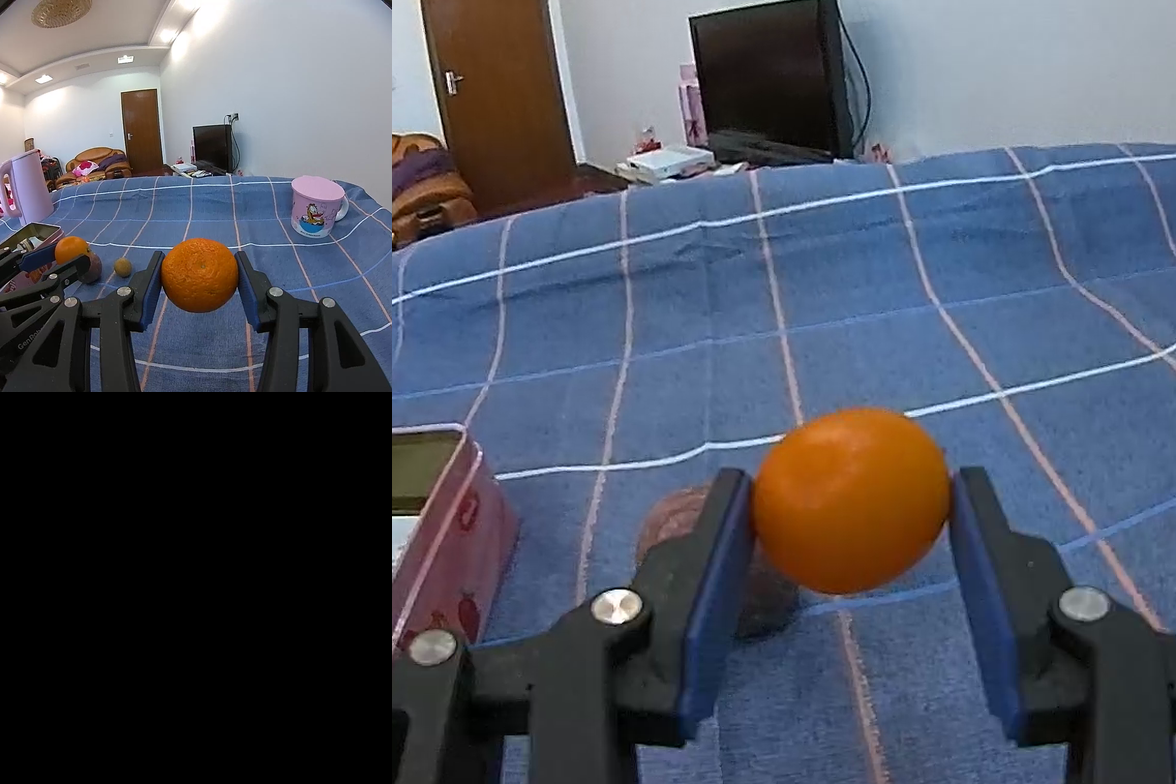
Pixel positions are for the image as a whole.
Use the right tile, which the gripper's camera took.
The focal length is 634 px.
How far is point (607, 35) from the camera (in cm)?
301.7
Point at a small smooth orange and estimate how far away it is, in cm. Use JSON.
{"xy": [852, 530], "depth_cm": 10.4}
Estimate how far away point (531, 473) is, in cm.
25.0
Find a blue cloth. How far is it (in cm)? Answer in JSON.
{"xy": [870, 292], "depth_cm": 36.8}
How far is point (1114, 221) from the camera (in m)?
0.391
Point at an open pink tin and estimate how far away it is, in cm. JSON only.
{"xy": [446, 571], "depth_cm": 16.4}
